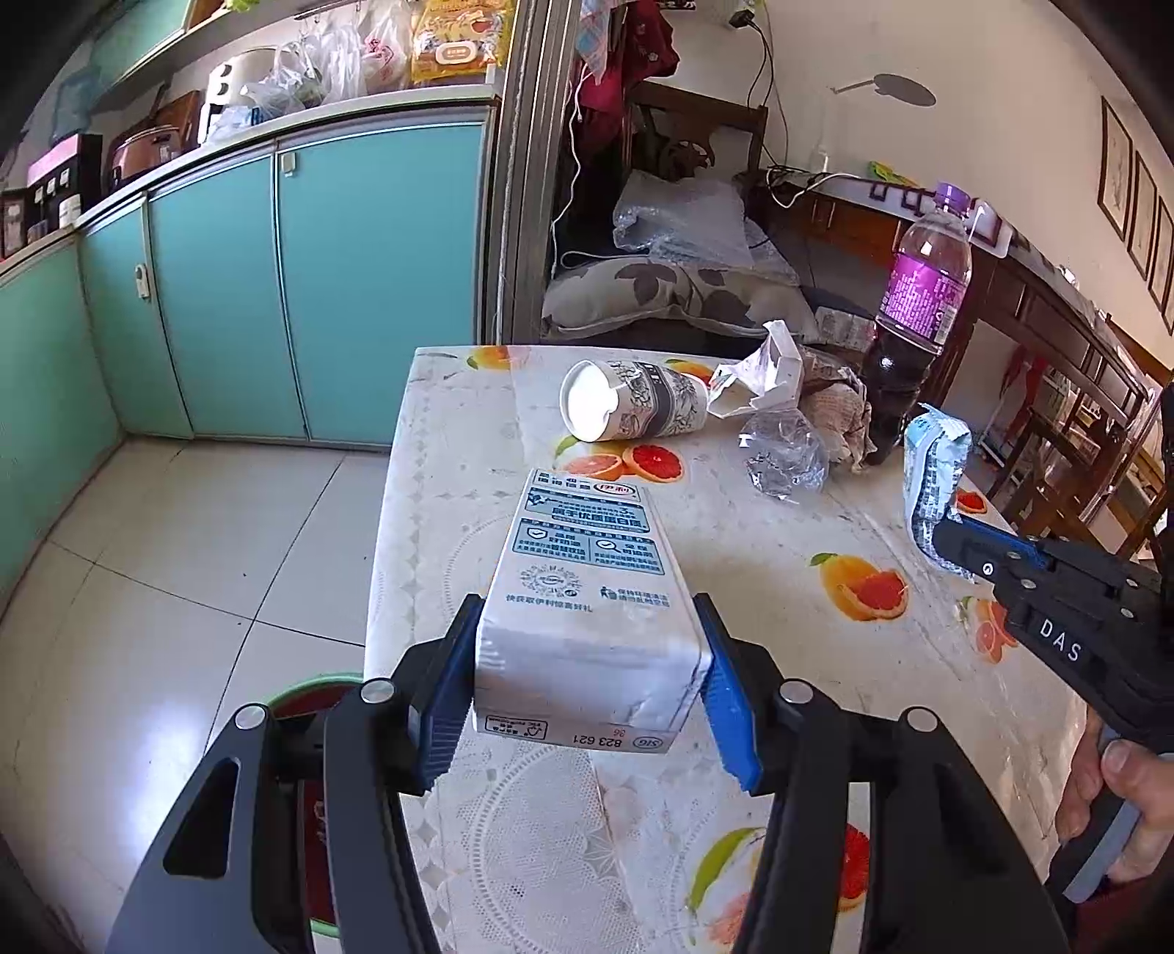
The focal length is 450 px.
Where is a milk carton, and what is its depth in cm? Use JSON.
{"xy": [593, 647], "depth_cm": 8.9}
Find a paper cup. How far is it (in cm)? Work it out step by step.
Pixel: (605, 398)
Opposite edges: (633, 362), (633, 438)
Apparent size = 438 − 362 = 76 px
True size ≈ 5.0 cm
Distance = focal length × true size / apparent size = 450 × 5.0 / 76 = 29.6 cm
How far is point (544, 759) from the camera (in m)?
0.140
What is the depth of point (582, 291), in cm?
68.8
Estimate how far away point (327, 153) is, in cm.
51.5
